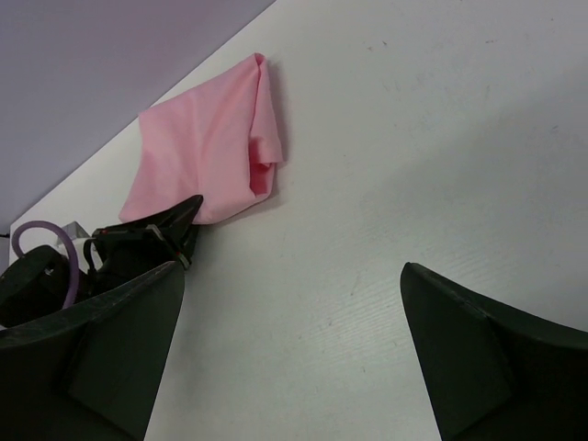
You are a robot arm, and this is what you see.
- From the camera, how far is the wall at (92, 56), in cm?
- 50.2 centimeters.
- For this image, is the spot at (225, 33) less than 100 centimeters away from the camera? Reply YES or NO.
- YES.
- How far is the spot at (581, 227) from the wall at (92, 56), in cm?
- 59.5 centimeters.
